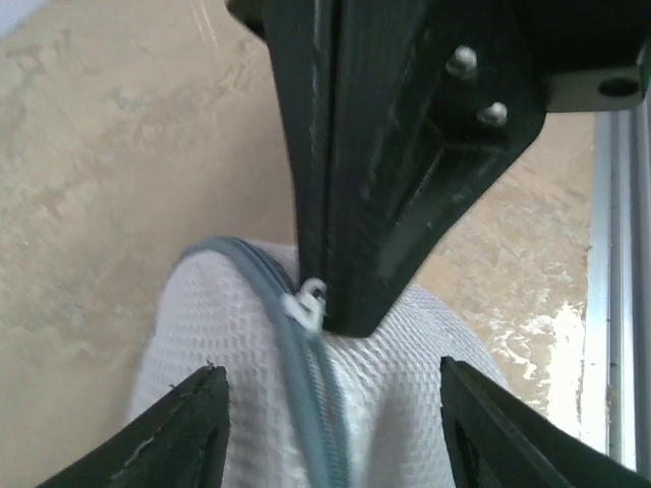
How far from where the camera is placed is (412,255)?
9.9 cm

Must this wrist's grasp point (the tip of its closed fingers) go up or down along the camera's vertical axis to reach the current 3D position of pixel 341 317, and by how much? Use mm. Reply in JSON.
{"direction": "up", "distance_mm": 17}

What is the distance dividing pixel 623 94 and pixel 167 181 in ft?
1.112

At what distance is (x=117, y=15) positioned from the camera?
51.8 cm

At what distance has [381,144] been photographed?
0.077m

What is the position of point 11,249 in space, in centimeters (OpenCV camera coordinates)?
(-26.6, 0.4, 33.1)

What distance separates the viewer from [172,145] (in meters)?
0.379

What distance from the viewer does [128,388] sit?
0.859 feet

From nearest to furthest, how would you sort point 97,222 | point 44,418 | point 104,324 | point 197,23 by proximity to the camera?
point 44,418
point 104,324
point 97,222
point 197,23

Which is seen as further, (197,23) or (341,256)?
(197,23)

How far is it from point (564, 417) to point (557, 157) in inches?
8.24

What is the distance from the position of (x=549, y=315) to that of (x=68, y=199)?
40.2cm

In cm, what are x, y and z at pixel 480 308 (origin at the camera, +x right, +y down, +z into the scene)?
(10.4, 4.3, 26.9)

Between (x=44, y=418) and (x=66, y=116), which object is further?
(x=66, y=116)

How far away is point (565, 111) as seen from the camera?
0.353 ft

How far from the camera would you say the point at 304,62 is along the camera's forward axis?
86mm

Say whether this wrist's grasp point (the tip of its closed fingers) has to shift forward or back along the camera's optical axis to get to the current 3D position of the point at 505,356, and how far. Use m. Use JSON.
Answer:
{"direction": "forward", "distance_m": 0.156}

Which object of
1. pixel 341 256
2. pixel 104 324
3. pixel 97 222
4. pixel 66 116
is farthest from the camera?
pixel 66 116

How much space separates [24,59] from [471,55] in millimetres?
599

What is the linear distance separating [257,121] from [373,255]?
333 mm

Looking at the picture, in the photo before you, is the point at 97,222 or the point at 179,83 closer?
the point at 97,222

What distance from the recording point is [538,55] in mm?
91

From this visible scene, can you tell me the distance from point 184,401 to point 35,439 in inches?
10.06

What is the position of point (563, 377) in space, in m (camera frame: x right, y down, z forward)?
(0.145, 0.081, 0.242)

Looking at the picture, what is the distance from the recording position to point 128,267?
0.311 metres

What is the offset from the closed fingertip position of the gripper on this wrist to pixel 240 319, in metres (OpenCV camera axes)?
(-0.024, -0.014, 0.008)

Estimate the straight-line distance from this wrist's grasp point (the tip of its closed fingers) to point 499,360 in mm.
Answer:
193
